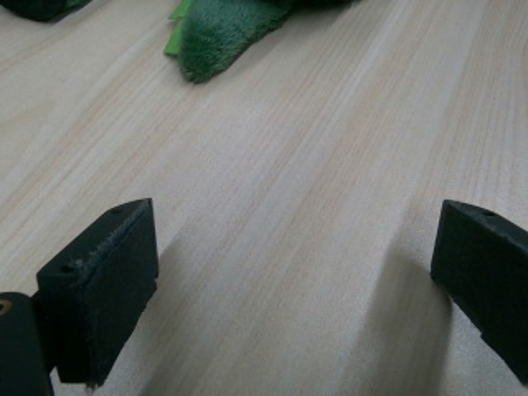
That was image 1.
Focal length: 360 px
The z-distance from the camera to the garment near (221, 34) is 0.127 m.
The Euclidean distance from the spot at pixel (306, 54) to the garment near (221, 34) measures 0.036 m.
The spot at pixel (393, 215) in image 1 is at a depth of 0.111 m.
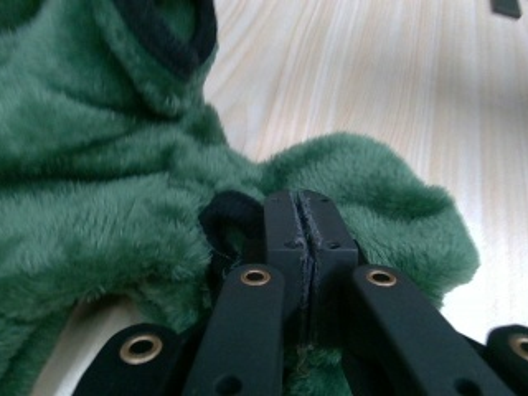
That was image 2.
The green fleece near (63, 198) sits 0.112 m from the camera.
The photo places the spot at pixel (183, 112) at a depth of 0.119 m.
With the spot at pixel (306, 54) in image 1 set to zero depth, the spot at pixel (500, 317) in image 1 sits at -0.075 m.
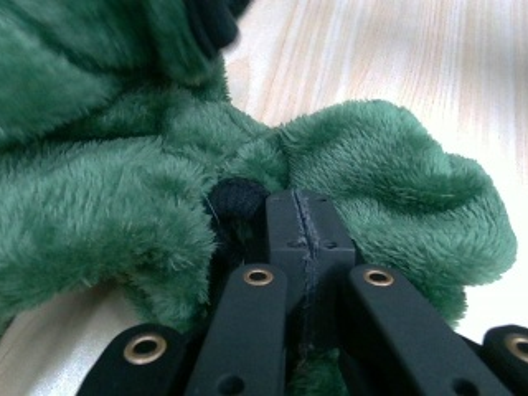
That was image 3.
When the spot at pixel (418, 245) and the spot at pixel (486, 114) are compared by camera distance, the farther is the spot at pixel (486, 114).
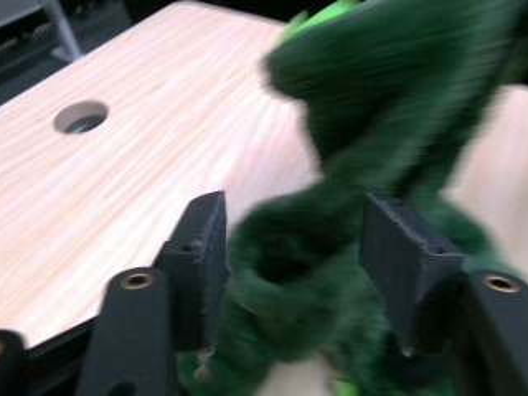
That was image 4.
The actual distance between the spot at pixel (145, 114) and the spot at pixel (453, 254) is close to 0.318 m.
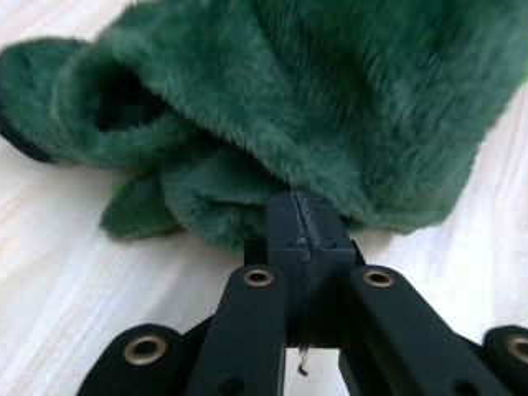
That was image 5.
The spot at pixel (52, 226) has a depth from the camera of 0.142 m.
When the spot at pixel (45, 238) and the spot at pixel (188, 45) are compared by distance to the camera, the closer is the spot at pixel (188, 45).
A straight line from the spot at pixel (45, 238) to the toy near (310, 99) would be 0.114 m long.
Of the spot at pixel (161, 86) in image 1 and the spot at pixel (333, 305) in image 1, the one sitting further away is the spot at pixel (161, 86) in image 1.
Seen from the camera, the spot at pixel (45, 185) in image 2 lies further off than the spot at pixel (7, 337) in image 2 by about 0.029 m.
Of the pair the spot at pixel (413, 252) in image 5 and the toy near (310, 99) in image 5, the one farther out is the spot at pixel (413, 252) in image 5.
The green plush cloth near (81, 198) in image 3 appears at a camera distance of 0.101 m.
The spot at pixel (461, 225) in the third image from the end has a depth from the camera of 0.091 m.
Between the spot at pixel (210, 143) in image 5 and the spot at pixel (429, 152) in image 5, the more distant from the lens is the spot at pixel (210, 143) in image 5.
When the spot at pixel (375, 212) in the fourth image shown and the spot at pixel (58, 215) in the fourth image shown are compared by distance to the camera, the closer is the spot at pixel (375, 212) in the fourth image shown.
